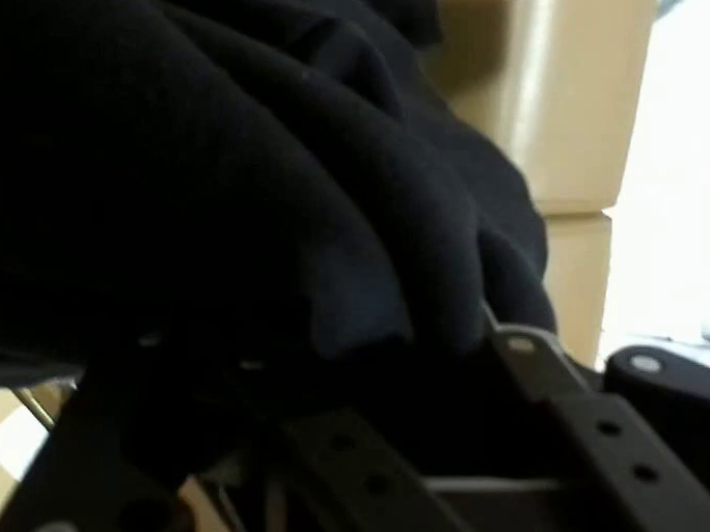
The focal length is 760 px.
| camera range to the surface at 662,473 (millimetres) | 94 |
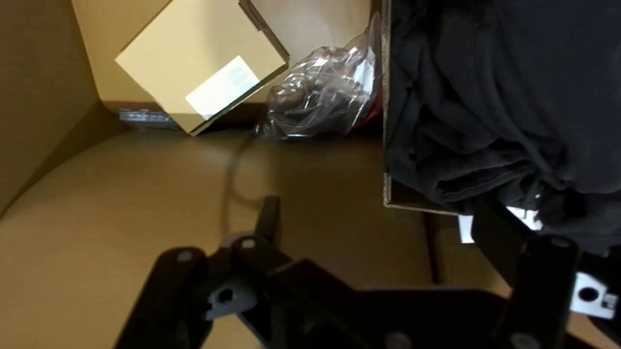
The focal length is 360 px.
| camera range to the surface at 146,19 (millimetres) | 601 |
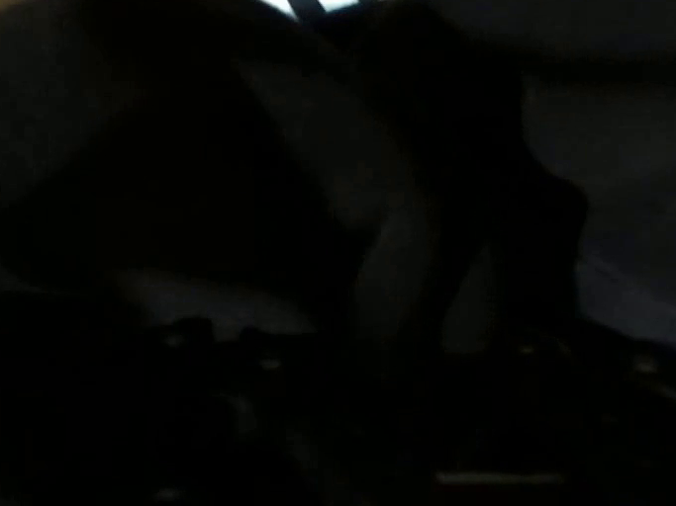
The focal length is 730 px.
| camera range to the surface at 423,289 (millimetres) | 136 |
